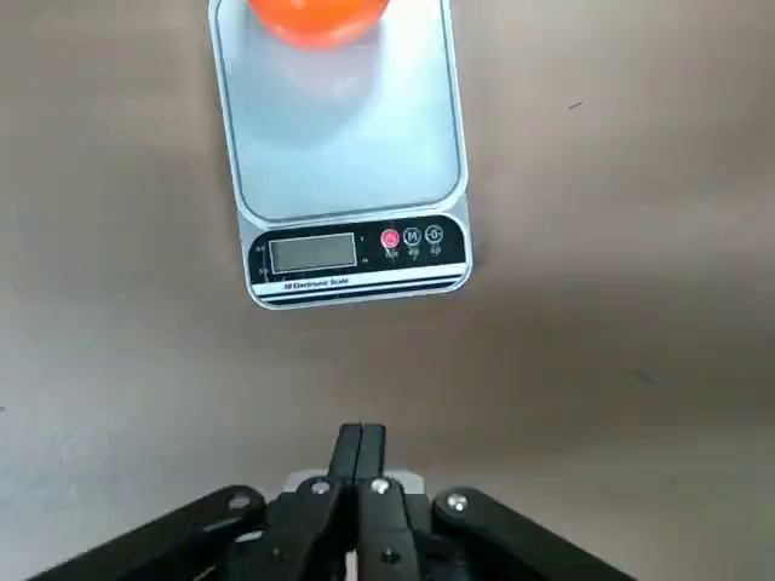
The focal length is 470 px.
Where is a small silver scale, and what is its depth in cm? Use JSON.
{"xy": [345, 142], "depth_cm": 28.6}
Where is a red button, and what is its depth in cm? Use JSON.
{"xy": [391, 239], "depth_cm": 30.6}
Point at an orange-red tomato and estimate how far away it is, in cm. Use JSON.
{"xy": [305, 23], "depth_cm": 23.2}
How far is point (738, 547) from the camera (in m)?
0.367
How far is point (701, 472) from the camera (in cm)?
36.0
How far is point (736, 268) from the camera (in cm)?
34.8
